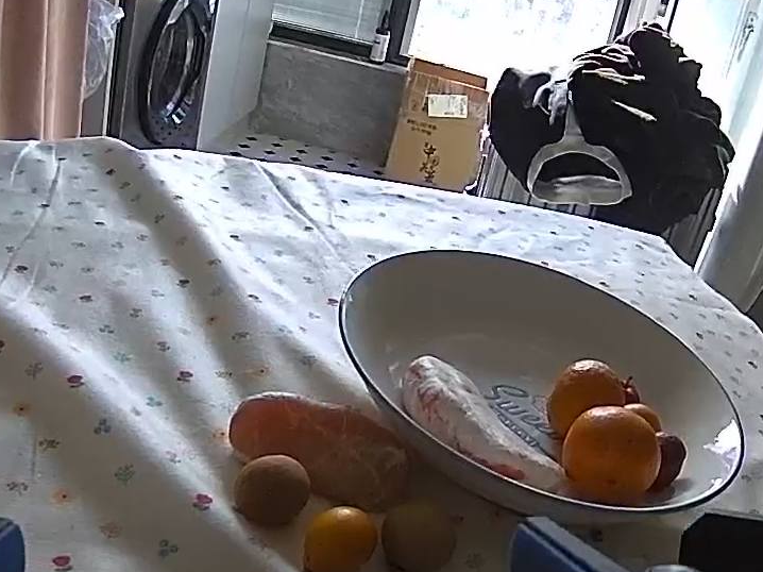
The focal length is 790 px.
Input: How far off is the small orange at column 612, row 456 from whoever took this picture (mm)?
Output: 302 mm
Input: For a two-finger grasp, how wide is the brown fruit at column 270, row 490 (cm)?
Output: 2.8 cm
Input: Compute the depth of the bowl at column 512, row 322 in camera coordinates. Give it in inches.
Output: 16.6 in
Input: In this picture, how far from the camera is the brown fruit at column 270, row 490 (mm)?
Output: 283 mm
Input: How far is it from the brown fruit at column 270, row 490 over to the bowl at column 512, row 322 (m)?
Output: 0.202 m
